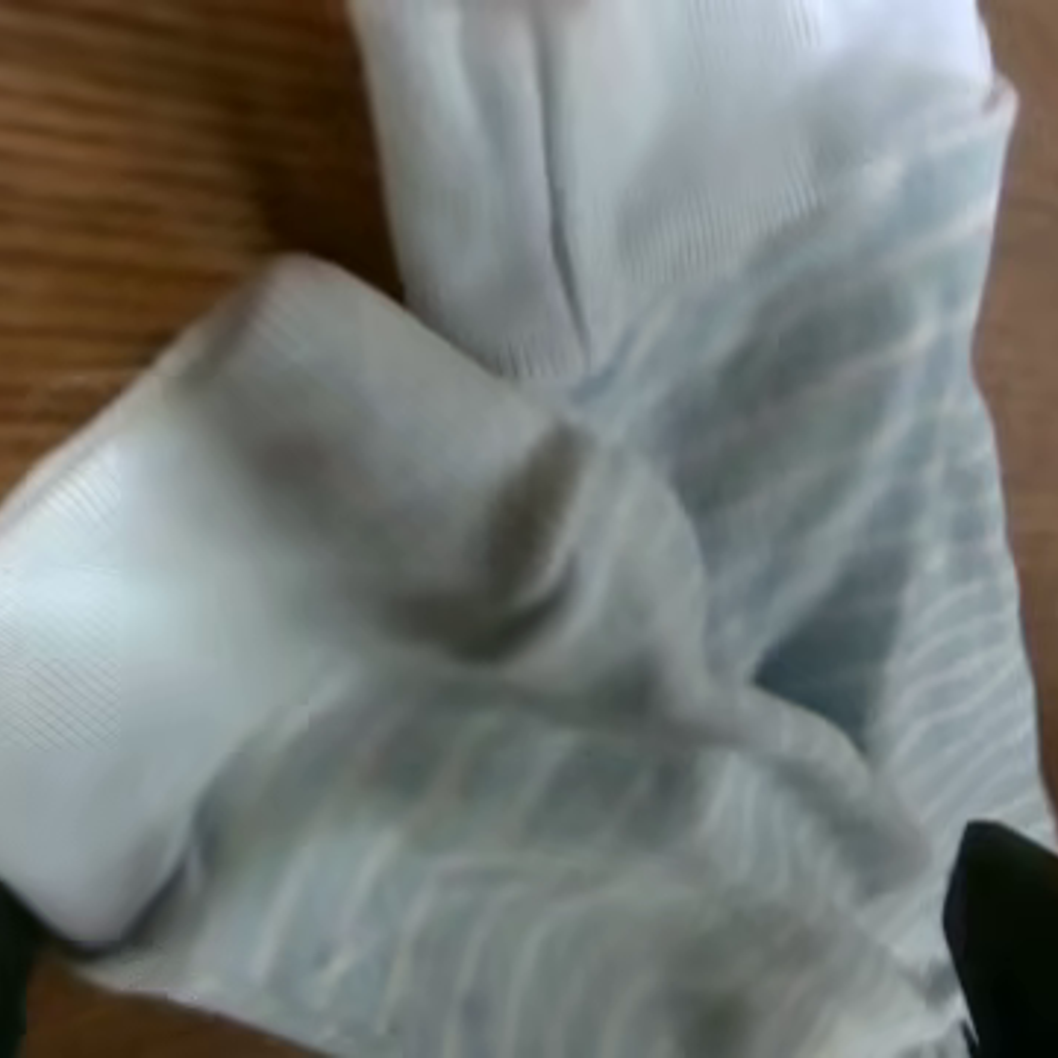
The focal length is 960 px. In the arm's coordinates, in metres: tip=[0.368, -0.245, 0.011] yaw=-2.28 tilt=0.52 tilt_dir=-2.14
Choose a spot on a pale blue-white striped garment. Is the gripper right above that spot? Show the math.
Pale blue-white striped garment: pixel (454, 686)
Where the gripper would land: (411, 769)
Offset right in the picture ≈ 0.004 m
Offset up in the picture ≈ 0.010 m
Picture right, in the arm's axes = (cos(yaw), sin(yaw)) = (cos(-2.28), sin(-2.28)) = (-0.651, -0.759)
Picture up, in the arm's axes = (-sin(yaw), cos(yaw)) = (0.759, -0.651)
Move = offset right * picture right + offset up * picture up = 0.004 * (-0.651, -0.759) + 0.010 * (0.759, -0.651) = (0.005, -0.010) m
New position = tip + move = (0.368, -0.245) + (0.005, -0.010) = (0.373, -0.255) m
Distance to move = sqrt(0.005^2 + (-0.010)^2) = 0.011 m
Lined up (within 0.02 m)? 0.011 < 0.02, so yes
